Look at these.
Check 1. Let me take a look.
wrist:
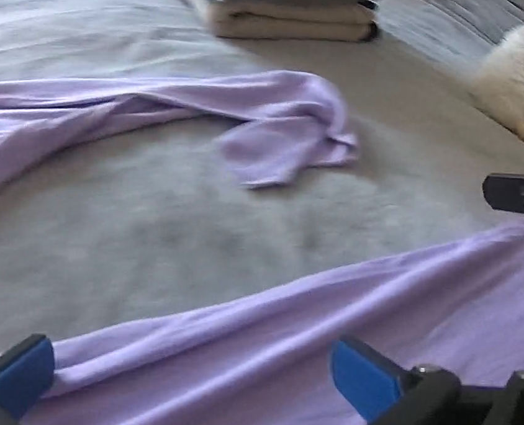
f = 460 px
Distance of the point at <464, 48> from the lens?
About 55.9 centimetres
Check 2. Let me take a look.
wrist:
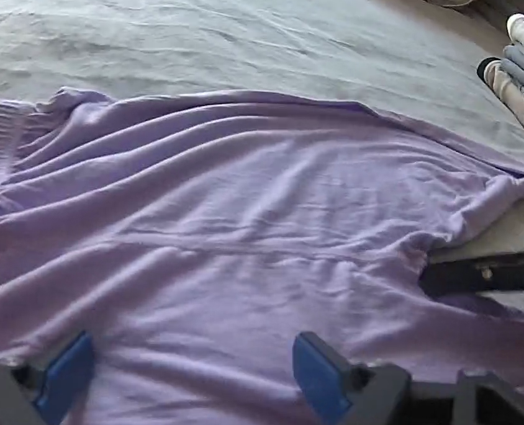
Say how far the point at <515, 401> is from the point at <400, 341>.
About 12.0 centimetres
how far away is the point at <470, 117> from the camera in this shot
About 46.6 centimetres
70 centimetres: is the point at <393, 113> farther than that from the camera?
No
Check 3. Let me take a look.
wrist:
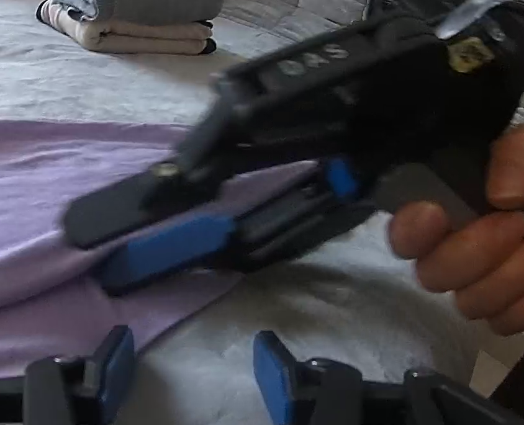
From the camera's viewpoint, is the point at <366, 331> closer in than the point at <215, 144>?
No
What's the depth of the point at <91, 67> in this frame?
About 42.2 centimetres
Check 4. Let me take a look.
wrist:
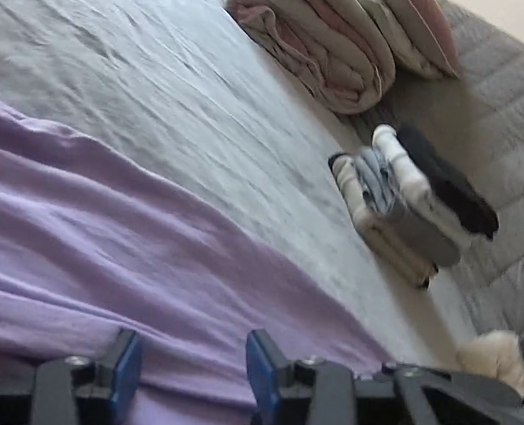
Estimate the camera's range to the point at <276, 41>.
About 111.2 centimetres
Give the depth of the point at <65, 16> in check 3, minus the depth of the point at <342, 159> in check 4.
-20.9 centimetres
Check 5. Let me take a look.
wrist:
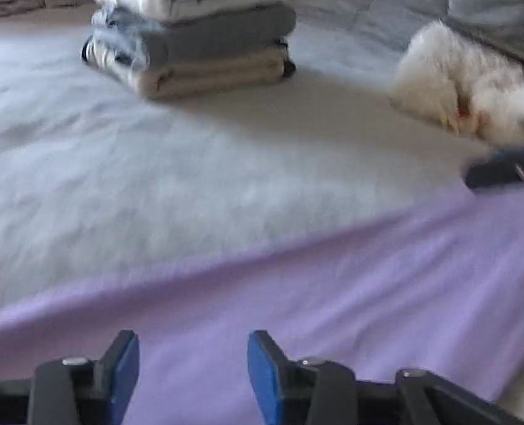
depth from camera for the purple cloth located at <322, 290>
About 22.6 centimetres
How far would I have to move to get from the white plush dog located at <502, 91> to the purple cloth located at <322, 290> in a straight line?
About 39.3 centimetres
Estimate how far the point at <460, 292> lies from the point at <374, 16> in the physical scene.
About 62.2 centimetres
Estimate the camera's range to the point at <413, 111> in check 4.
About 130.3 centimetres
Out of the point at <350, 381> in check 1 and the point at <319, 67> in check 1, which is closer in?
The point at <350, 381> in check 1
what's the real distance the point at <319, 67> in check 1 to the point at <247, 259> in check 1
About 25.0 centimetres
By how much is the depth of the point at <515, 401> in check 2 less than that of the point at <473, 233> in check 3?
7.7 centimetres
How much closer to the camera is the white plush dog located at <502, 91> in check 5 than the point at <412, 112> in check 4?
83.0 centimetres
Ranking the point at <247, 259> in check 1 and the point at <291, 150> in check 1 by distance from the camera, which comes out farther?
The point at <291, 150> in check 1
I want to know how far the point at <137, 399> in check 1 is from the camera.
About 14.5 centimetres
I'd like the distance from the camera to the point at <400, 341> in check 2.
About 19.7 centimetres
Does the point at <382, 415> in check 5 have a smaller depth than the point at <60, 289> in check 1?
Yes
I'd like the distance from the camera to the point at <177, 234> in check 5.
About 25.4 centimetres
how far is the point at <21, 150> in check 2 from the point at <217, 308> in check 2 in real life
About 12.4 centimetres
